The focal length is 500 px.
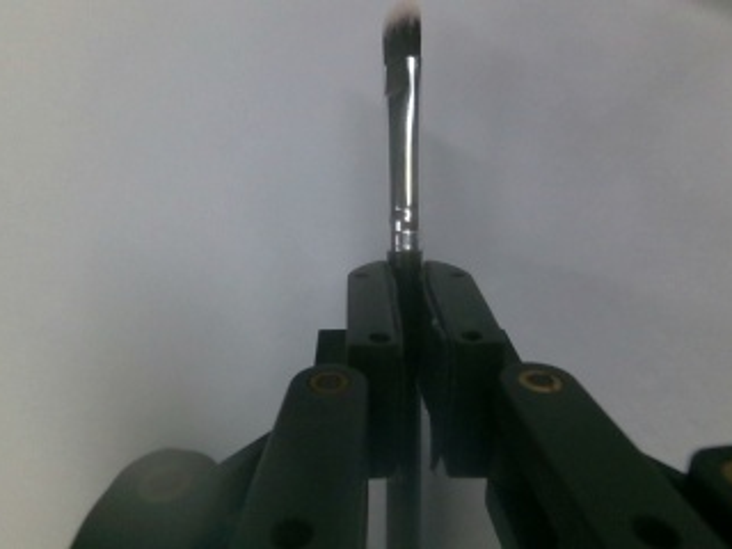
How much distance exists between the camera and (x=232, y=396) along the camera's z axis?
0.418ft

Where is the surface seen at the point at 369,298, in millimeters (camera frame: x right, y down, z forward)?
(1, 4, 83)

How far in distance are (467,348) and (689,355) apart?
0.258ft

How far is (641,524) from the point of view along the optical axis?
0.04 meters

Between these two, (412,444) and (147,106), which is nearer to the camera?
(412,444)

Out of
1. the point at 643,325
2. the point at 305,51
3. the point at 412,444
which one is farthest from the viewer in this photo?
the point at 305,51

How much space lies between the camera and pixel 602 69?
0.13m

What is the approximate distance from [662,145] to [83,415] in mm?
167

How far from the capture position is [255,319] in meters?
0.13

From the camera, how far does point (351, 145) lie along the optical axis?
0.14 metres

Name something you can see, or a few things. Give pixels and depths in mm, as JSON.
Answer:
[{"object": "slim makeup brush", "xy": [406, 126], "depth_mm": 91}]

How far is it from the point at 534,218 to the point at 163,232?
0.327ft

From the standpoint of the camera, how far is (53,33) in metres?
0.15

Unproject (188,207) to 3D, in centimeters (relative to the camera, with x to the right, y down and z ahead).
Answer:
(-4.9, -1.9, 13.8)

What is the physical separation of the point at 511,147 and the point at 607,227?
3.2cm

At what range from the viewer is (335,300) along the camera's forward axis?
0.423ft

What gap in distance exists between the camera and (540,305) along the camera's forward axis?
123mm
